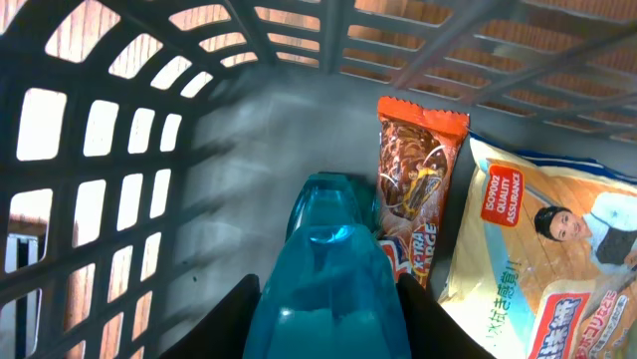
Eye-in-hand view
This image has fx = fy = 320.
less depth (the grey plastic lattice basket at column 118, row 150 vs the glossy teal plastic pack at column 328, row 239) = The glossy teal plastic pack
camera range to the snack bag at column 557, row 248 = 6.0 inches
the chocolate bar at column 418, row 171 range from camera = 6.5 inches
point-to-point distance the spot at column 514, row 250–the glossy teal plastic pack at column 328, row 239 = 4.5 inches
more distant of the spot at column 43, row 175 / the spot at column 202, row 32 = The spot at column 202, row 32
